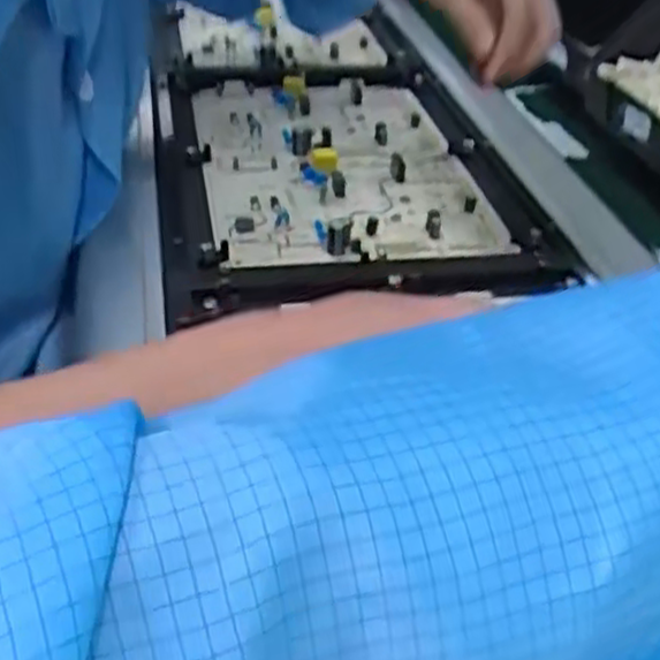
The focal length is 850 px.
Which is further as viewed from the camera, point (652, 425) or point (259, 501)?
point (652, 425)

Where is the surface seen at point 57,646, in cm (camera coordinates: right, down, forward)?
(-4.5, 5.2, 14.1)

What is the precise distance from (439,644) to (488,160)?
51.7 cm

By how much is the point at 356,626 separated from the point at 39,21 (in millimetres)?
346

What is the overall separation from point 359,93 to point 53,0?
0.385 m

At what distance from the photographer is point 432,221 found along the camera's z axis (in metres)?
0.557

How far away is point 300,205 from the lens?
0.577 metres

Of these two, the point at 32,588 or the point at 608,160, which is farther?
the point at 608,160

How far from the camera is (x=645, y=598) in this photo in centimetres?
18.8

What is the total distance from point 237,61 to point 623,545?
64.8 centimetres

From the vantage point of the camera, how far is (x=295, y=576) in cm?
16.3

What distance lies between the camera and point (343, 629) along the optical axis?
168 millimetres

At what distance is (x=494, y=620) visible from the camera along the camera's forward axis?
174mm

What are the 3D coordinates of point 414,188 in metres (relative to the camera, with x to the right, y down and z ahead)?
(0.062, -0.104, 0.617)

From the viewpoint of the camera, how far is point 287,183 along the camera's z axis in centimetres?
60.9

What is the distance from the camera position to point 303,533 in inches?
6.49

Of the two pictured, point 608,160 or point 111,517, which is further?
point 608,160

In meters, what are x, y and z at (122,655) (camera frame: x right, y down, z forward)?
(-0.037, 0.058, 0.154)

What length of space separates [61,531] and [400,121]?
0.586 m

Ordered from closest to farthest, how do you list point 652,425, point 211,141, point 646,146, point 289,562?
point 289,562 < point 652,425 < point 646,146 < point 211,141

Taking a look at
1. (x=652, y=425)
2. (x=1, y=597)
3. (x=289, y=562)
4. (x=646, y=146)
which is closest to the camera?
(x=1, y=597)

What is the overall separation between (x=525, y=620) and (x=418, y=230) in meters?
0.408

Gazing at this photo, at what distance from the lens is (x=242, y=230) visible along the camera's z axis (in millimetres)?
548
